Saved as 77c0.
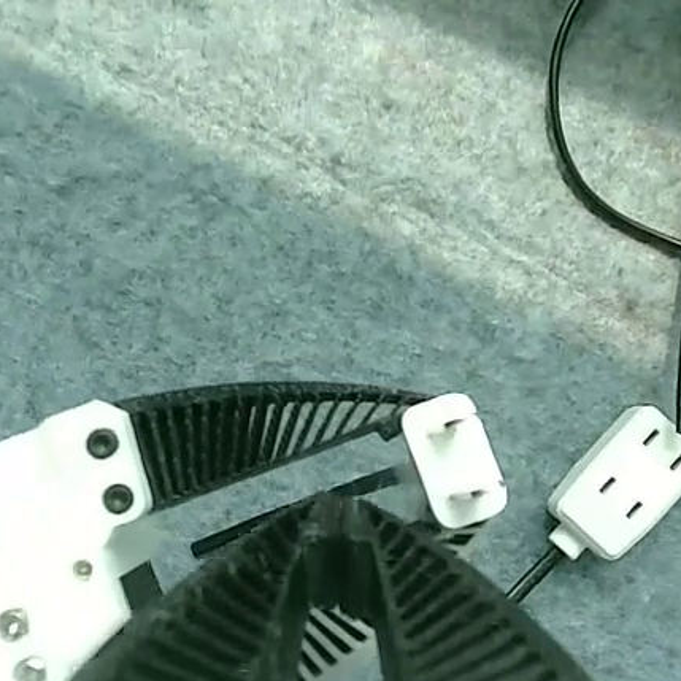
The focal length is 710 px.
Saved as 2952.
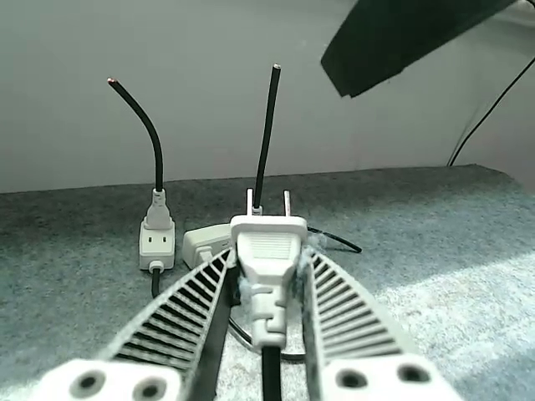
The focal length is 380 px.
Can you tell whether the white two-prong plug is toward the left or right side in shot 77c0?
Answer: right
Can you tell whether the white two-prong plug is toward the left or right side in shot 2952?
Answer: left
